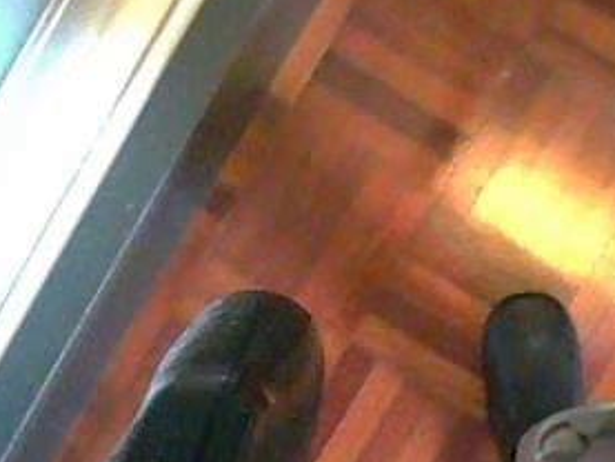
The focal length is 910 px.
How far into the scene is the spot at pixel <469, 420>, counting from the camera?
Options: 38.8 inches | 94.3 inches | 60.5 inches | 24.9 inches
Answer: 24.9 inches
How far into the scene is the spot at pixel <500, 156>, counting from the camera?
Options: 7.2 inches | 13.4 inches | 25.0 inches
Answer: 25.0 inches
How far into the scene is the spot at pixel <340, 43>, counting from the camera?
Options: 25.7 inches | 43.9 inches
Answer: 25.7 inches
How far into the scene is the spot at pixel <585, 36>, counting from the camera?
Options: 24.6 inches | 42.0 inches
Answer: 24.6 inches
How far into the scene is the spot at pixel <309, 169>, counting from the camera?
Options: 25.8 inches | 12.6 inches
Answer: 25.8 inches
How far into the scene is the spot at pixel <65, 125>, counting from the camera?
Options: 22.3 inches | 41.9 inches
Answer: 22.3 inches
